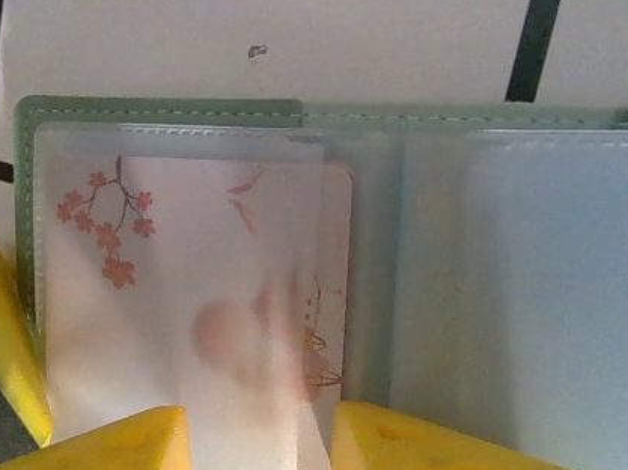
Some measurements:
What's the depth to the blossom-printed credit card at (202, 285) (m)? ~0.10 meters
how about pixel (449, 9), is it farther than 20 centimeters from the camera no
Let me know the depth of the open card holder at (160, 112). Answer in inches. ~4 inches
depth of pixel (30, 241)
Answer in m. ~0.11 meters
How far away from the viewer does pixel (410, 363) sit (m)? ~0.10 meters
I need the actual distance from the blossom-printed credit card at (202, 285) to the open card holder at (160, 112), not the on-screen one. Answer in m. ~0.03 meters
